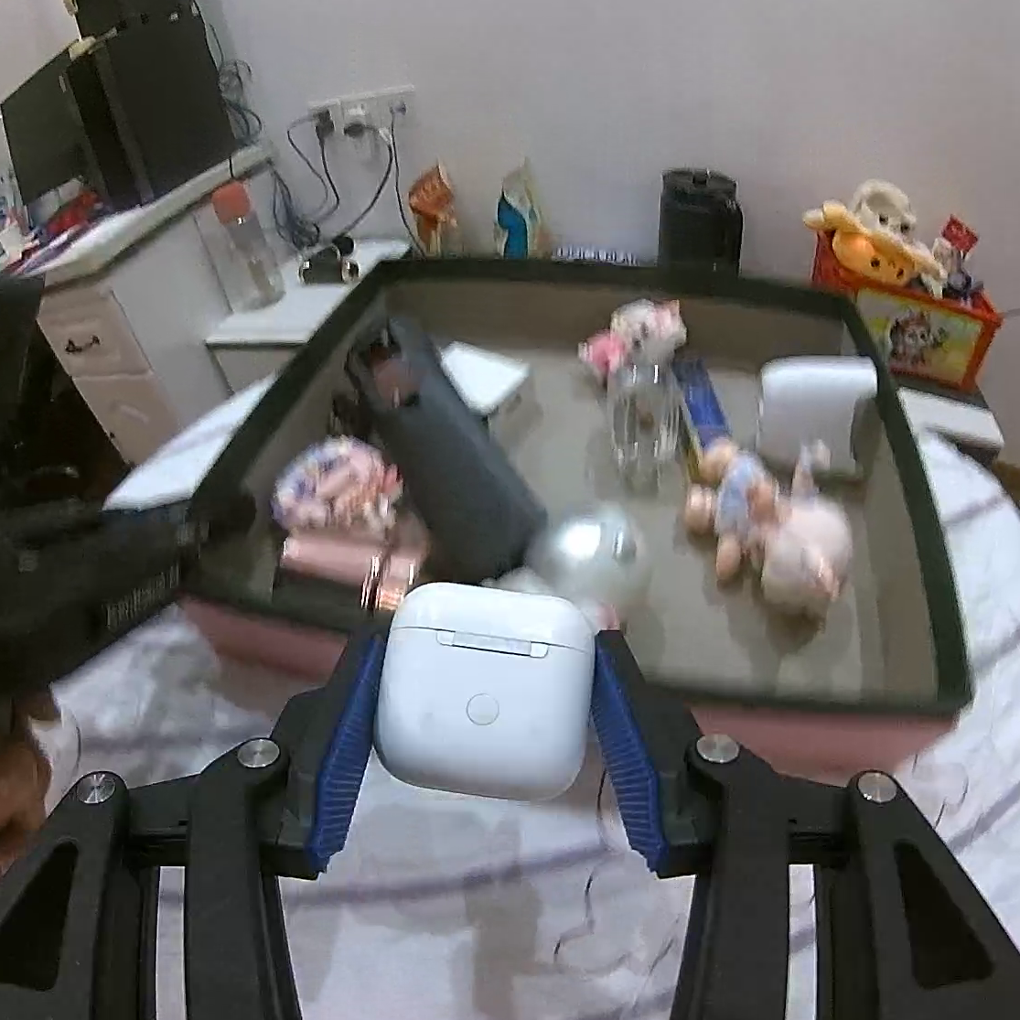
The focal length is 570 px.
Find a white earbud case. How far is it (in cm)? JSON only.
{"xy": [485, 672], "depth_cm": 10.3}
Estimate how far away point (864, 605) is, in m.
0.193
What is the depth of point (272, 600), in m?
0.173
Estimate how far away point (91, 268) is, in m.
0.714
